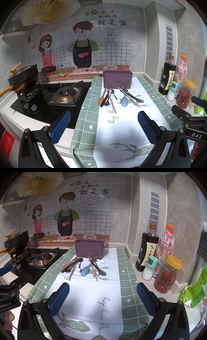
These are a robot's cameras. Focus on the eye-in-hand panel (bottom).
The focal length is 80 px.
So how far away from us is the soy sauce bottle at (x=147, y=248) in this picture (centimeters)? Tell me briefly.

35.1 cm or so.

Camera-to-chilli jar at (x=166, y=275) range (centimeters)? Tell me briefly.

Maybe 25.0 cm.

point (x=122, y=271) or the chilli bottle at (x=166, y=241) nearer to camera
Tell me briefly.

the chilli bottle at (x=166, y=241)

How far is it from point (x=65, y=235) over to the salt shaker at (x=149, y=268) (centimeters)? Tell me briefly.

Estimated: 69.9 cm.

